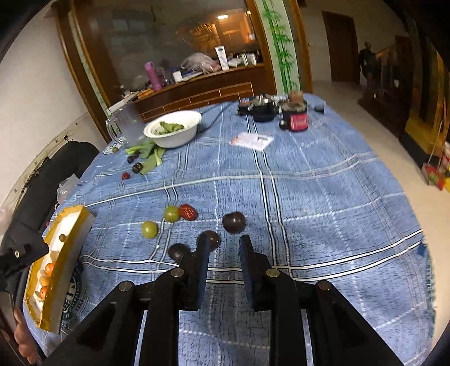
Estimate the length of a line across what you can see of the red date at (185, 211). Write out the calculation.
True size ≈ 3.2 cm
Endpoints: (178, 207), (197, 218)
Apparent size = sqrt((197 - 178)^2 + (218 - 207)^2) = 22 px
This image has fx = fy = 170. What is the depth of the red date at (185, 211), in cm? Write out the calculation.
Distance = focal length * true size / apparent size = 170 * 3.2 / 22 = 24.7 cm
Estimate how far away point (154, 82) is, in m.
0.931
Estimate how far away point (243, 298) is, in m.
0.152
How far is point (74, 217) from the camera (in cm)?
30.7
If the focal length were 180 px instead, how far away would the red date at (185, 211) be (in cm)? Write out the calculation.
Distance = focal length * true size / apparent size = 180 * 3.2 / 22 = 26.2 cm
